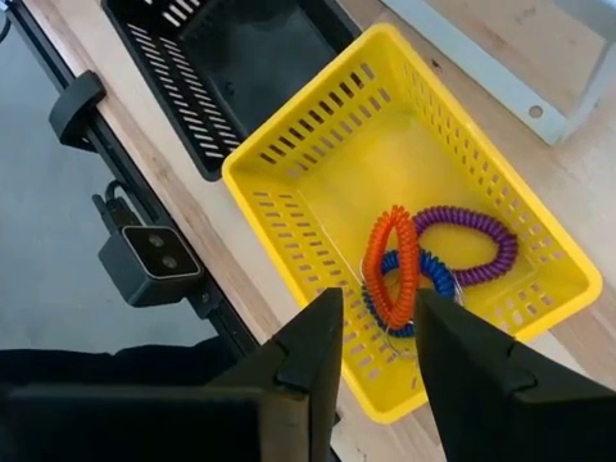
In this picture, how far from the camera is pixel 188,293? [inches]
Looks like 11.4 in.
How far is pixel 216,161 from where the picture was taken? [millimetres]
That's 246 mm.
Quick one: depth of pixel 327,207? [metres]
Around 0.261 m.
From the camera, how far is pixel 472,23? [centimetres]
Close to 23.1 cm.
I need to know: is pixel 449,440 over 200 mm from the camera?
no
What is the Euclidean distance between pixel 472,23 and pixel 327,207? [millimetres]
Roughly 135 mm.
